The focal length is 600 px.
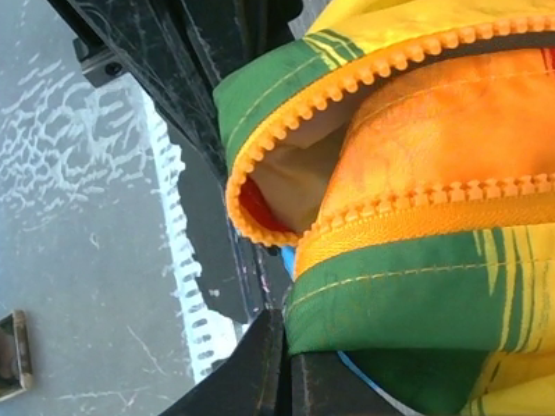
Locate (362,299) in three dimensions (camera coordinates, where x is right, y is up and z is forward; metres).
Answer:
(0.016, -0.017, 0.111)

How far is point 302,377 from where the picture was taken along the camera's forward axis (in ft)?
0.32

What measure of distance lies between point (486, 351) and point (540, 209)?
2.9 centimetres

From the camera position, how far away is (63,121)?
1.842 ft

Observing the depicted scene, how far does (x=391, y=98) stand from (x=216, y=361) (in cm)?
30.1

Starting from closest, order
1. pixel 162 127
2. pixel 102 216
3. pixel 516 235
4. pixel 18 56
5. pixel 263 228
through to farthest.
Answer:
pixel 516 235 → pixel 263 228 → pixel 162 127 → pixel 102 216 → pixel 18 56

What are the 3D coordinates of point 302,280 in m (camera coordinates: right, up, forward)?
(0.005, -0.015, 0.121)

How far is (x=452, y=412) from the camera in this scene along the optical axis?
0.12m

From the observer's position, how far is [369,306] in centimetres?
11.1

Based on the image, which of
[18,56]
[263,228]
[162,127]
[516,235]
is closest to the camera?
[516,235]

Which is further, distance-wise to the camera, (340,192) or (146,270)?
(146,270)

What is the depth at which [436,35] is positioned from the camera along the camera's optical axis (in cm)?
12.5

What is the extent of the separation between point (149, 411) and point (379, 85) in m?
0.38

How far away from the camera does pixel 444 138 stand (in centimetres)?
11.9

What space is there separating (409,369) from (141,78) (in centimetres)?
10.0

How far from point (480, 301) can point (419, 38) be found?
0.179ft

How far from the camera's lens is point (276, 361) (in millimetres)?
108

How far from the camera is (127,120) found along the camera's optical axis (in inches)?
19.23

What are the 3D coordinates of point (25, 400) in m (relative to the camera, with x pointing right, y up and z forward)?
(-0.244, -0.186, 0.577)

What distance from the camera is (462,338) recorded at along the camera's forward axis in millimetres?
110

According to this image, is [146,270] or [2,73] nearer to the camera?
[146,270]

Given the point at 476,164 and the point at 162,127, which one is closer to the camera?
the point at 476,164
